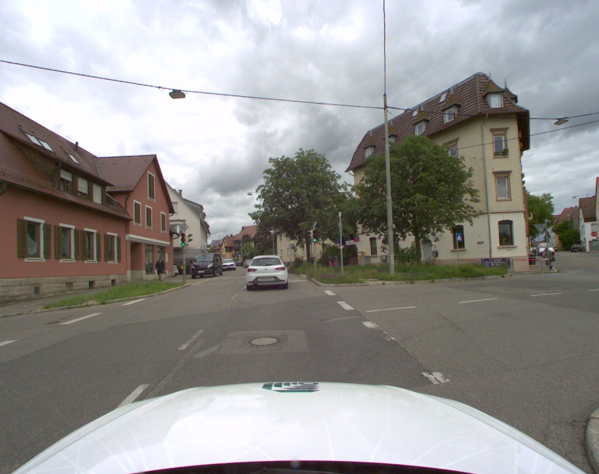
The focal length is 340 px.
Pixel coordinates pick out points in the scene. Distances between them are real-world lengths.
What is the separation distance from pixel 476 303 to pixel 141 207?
22.3 metres

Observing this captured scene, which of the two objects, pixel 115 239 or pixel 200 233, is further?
pixel 200 233

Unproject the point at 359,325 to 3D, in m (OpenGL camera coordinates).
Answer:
(1.17, -1.73, -6.76)

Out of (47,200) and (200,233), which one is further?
(200,233)

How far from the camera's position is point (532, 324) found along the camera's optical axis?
6.59 meters

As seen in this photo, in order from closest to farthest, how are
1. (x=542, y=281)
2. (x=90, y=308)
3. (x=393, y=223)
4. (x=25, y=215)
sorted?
(x=90, y=308) < (x=25, y=215) < (x=542, y=281) < (x=393, y=223)

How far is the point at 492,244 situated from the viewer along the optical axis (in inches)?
1033

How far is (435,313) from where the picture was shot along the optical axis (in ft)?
25.4

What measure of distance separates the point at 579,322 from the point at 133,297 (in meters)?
13.4

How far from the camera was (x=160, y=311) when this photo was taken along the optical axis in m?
9.30

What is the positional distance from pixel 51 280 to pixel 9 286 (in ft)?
7.39

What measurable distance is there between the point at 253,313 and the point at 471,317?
197 inches

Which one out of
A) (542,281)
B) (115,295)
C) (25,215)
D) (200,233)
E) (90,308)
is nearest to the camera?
(90,308)

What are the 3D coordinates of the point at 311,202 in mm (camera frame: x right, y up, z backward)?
(854, 2609, -27179)

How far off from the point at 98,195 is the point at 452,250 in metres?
26.3

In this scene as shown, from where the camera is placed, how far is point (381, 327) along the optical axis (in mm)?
6545

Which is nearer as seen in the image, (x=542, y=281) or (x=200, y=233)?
(x=542, y=281)

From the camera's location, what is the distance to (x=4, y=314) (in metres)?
10.9

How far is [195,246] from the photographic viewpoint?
41.2 metres

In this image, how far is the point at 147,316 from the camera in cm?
870

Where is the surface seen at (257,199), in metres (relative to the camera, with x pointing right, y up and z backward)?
(-4.04, 3.45, -32.46)

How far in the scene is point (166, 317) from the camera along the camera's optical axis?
324 inches

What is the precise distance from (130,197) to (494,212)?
86.0 ft
